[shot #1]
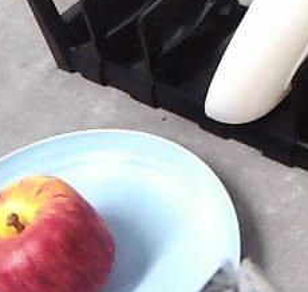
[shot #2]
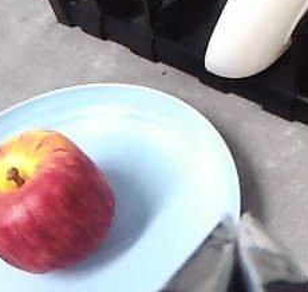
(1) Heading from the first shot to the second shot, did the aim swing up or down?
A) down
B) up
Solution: A
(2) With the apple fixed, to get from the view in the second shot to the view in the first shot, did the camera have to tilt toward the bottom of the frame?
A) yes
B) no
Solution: B
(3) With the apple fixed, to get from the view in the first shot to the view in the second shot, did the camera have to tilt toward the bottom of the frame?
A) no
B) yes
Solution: B
